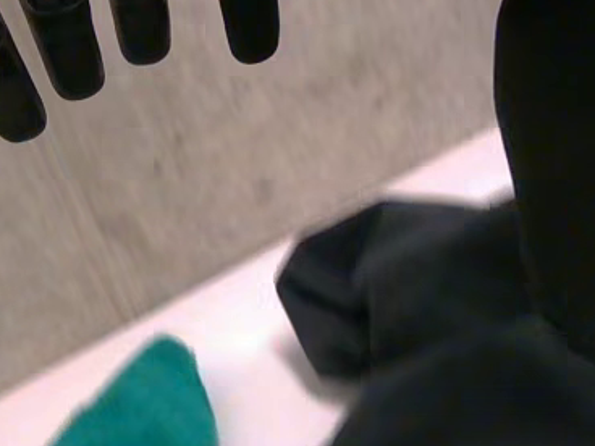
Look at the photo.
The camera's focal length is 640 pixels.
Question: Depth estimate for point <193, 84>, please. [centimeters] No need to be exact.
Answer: 72 cm

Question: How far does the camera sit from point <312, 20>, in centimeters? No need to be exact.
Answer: 80 cm

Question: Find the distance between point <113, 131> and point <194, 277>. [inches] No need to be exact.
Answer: 7 in

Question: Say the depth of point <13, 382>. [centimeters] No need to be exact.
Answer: 65 cm

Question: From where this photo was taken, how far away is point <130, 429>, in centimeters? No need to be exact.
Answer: 40 cm

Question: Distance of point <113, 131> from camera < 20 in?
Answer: No

